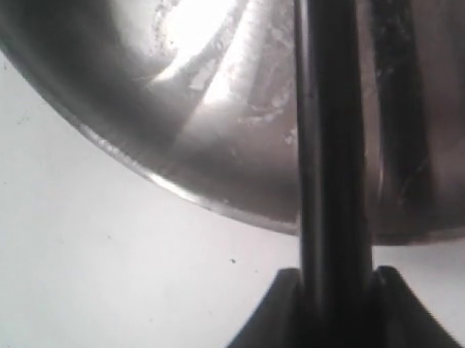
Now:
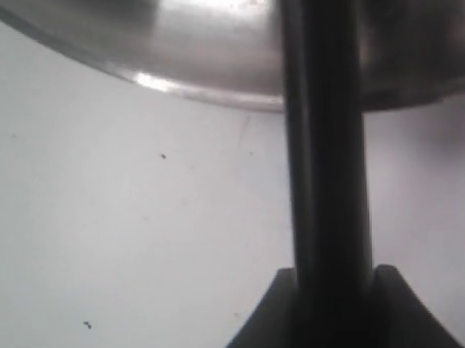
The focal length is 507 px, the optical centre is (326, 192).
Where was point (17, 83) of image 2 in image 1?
[116, 197]
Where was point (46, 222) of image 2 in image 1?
[120, 313]
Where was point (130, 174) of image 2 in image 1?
[199, 276]
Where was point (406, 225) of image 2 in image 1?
hidden
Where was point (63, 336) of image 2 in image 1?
out of view
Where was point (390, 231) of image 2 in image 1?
hidden
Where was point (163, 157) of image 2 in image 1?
[230, 263]
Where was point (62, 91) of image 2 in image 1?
[153, 205]
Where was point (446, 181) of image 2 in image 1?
out of view
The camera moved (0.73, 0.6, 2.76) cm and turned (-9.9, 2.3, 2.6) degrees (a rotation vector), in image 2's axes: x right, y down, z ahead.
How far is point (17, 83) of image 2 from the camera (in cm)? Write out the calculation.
Same point in image 1: (116, 197)
Lens distortion: small
Without the rotation = (116, 197) rotated by (9.9, -2.3, -2.6) degrees = (87, 118)
Parallax in x = 87 - 17 = 70 px
Pixels from centre = 87 - 326 = -239 px
Depth = (focal length × move right - pixels from centre × move ahead) / parallax = (507 × 0.73 - (-239) × 2.76) / 70 = (370.11 - (-659.64)) / 70 = 1029.75 / 70 = 14.7 cm
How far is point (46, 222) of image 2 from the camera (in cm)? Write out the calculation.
Same point in image 1: (120, 313)
Lens distortion: small
Without the rotation = (120, 313) rotated by (9.9, -2.3, -2.6) degrees = (106, 234)
Parallax in x = 106 - 46 = 60 px
Pixels from centre = 106 - 326 = -220 px
Depth = (focal length × move right - pixels from centre × move ahead) / parallax = (507 × 0.73 - (-220) × 2.76) / 60 = (370.11 - (-607.2)) / 60 = 977.31 / 60 = 16.3 cm
